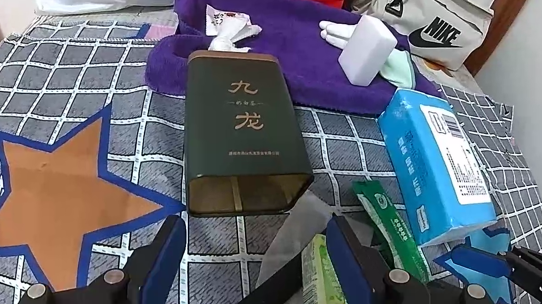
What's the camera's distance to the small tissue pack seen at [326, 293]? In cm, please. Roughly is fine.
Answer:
15 centimetres.
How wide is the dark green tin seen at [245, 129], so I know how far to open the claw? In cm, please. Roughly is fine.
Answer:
8 centimetres.
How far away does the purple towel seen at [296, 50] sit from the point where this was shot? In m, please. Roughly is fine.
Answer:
0.35 metres.
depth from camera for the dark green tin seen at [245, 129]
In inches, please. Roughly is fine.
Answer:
7 inches.
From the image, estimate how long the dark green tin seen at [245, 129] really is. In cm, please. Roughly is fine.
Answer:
13 centimetres.
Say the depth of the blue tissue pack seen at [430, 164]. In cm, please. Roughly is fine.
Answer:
21 centimetres.
